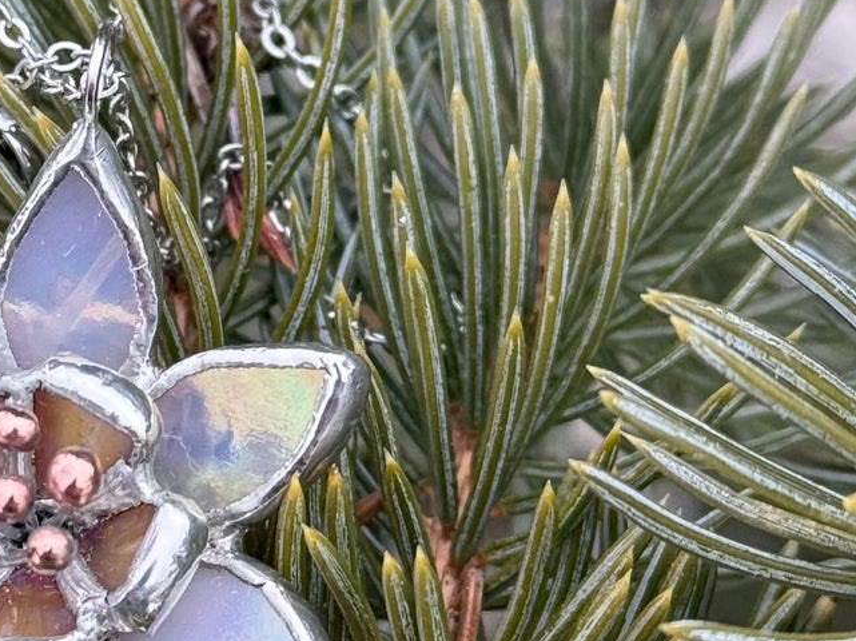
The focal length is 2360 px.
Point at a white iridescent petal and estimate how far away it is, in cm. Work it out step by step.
Pixel: (74, 267)
Opposite edges: (67, 357), (90, 127)
Span in pixels = sqrt((90 - 67)^2 + (357 - 127)^2) = 231 px
Real span ≈ 1.5 cm
Distance = focal length * real span / span in pixels = 2360 * 1.5 / 231 = 15.3 cm
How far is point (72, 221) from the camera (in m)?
0.151
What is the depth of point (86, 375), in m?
0.149
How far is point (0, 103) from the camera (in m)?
0.155
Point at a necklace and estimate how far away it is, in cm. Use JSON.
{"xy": [54, 452], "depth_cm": 15.2}
